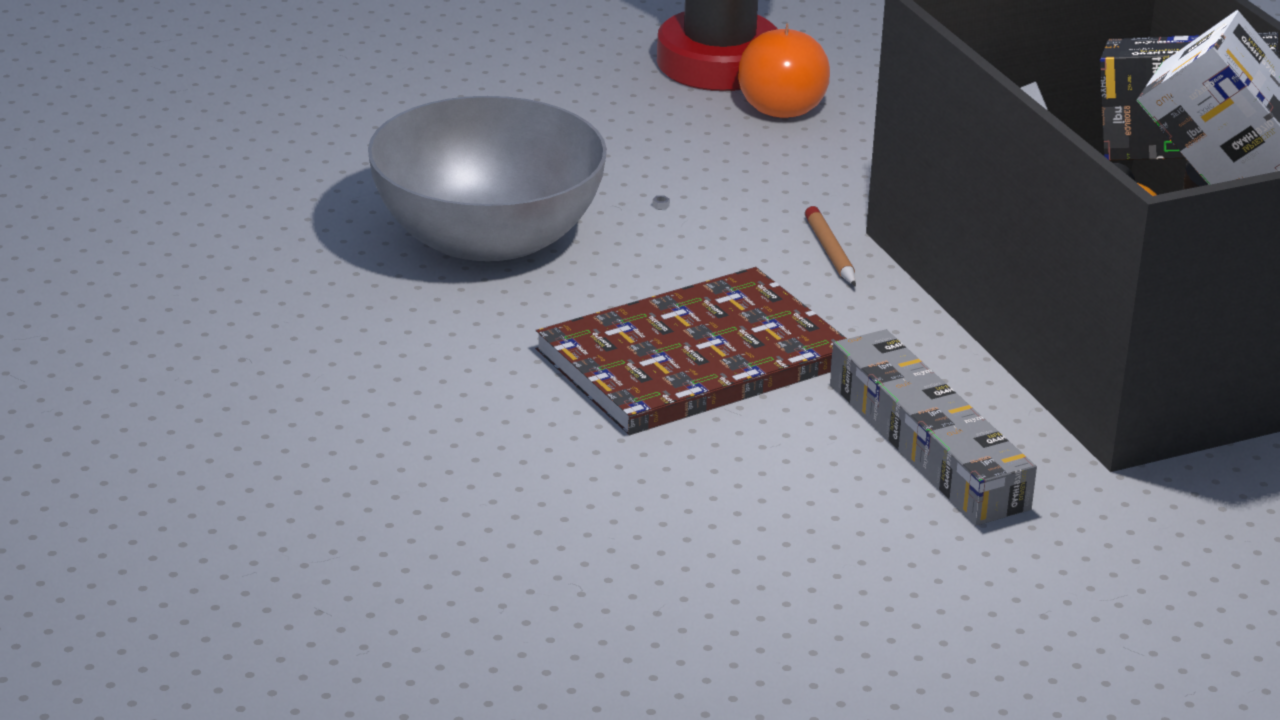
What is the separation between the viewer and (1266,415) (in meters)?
2.011

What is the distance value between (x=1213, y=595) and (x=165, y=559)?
0.710 metres

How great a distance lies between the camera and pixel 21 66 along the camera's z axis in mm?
2491

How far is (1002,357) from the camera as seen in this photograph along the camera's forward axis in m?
2.091

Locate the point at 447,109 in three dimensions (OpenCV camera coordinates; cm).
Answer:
(-16.1, -20.9, 227.8)

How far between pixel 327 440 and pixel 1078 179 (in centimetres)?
57.1

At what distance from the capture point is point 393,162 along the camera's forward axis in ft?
7.373

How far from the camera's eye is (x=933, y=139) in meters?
2.126

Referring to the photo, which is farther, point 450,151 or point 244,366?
point 450,151

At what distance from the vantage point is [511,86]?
8.148ft

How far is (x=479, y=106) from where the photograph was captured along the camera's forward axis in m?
2.285

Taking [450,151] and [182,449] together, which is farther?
[450,151]

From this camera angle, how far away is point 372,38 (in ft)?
8.405

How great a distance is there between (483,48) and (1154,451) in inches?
33.41

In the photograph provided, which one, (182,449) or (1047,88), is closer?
(182,449)

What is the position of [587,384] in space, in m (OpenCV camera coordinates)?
(-0.039, 0.018, 2.039)

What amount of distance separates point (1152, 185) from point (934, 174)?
0.271 m

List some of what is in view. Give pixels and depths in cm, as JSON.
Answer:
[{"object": "bowl", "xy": [487, 171], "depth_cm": 229.3}]
